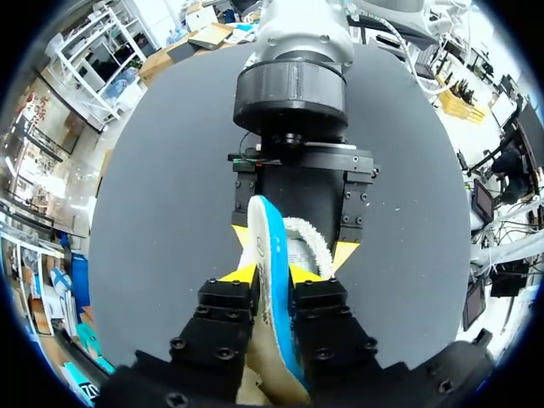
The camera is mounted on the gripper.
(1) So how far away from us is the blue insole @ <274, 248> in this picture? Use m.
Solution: 0.092 meters
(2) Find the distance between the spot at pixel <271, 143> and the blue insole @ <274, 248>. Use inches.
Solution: 3.6 inches
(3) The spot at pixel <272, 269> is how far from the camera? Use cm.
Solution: 8.9 centimeters
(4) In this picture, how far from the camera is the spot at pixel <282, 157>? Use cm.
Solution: 14.4 centimeters
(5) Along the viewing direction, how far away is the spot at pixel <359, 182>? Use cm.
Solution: 13.1 centimeters
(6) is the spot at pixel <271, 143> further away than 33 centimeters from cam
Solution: No
